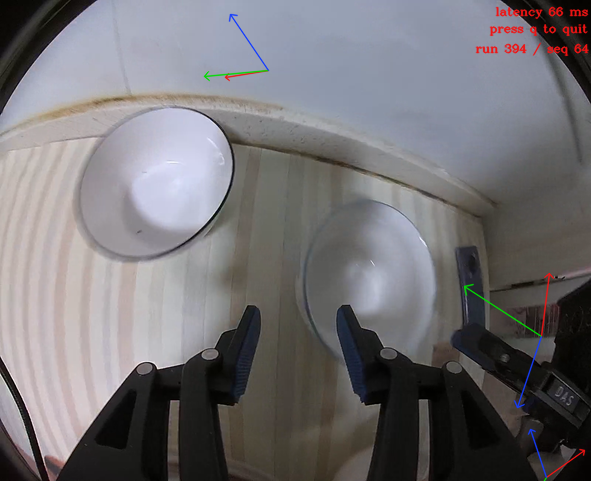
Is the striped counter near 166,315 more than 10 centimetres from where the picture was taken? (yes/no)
yes
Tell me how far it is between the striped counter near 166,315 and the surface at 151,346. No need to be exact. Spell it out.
three centimetres
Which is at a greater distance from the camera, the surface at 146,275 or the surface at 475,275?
the surface at 475,275
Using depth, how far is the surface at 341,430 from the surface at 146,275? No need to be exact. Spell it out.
twenty-five centimetres
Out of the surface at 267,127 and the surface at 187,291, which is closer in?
the surface at 187,291
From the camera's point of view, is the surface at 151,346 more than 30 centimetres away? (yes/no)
no
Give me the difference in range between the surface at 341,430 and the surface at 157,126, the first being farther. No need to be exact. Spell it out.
five centimetres
